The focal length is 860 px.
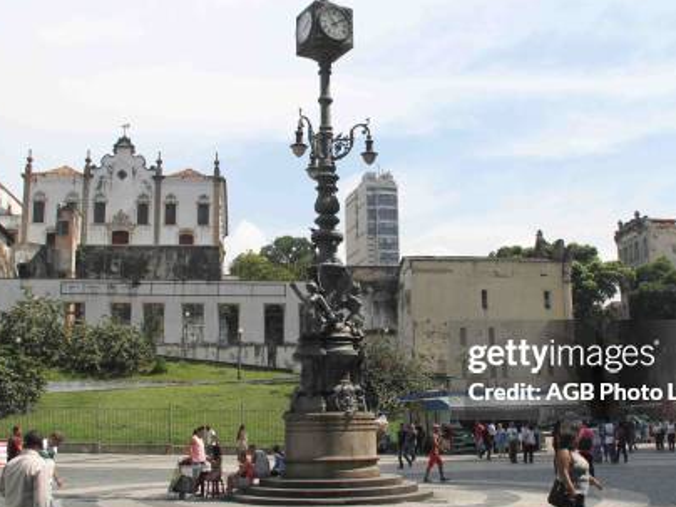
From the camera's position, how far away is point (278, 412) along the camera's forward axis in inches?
1399

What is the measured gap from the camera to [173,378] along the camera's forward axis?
49.0m

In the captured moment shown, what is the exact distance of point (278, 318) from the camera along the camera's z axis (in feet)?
203

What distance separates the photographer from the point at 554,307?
60.5m

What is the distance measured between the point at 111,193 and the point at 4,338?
3158cm

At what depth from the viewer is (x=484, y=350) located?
184ft

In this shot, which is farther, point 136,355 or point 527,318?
point 527,318

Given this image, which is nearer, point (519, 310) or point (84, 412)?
point (84, 412)

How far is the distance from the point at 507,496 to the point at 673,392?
109ft

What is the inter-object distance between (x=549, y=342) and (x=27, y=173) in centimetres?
4968

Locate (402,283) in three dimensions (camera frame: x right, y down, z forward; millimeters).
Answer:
(4655, 2180, 61720)

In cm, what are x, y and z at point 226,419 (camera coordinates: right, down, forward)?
(-462, 689, 3568)

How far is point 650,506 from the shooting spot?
1513 centimetres

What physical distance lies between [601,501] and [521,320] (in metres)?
42.7

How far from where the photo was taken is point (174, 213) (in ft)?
259

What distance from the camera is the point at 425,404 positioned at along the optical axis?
34818 millimetres

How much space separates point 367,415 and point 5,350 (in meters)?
27.5

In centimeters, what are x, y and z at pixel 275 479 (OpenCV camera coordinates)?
(-119, 428, 1624)

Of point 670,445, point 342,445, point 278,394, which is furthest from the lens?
point 278,394

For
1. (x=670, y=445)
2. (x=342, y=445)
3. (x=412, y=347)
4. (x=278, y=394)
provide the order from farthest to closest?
(x=412, y=347) → (x=278, y=394) → (x=670, y=445) → (x=342, y=445)

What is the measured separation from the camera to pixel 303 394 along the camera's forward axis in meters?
16.8

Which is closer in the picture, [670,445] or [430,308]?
[670,445]

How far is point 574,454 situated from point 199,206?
2787 inches
